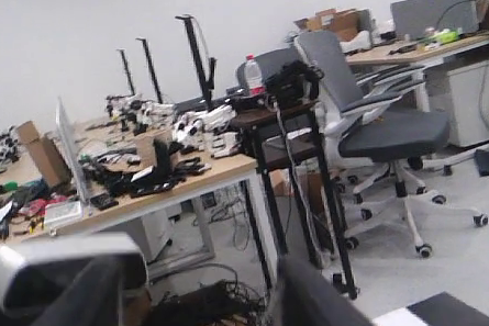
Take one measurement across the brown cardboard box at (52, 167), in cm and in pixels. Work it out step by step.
True size: about 20.3 cm
Endpoints: (37, 139), (61, 184)
Apparent size = sqrt((61 - 37)^2 + (184 - 139)^2) = 51 px
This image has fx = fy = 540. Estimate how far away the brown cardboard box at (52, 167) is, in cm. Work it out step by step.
Distance from the camera = focal length * true size / apparent size = 540 * 20.3 / 51 = 214.9 cm
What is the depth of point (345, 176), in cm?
335.8
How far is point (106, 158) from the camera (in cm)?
255.7
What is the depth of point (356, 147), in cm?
254.0
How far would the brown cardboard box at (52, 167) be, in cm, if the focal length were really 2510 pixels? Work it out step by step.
Distance from the camera = focal length * true size / apparent size = 2510 * 20.3 / 51 = 999.1 cm
